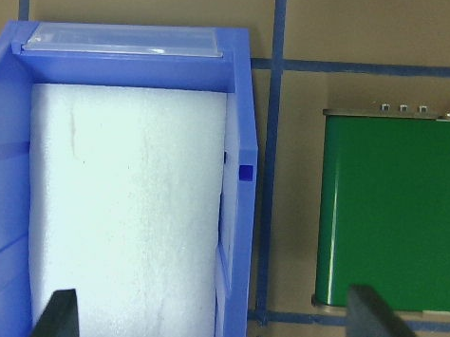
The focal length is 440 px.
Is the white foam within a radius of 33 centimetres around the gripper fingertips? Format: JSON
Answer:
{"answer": true}
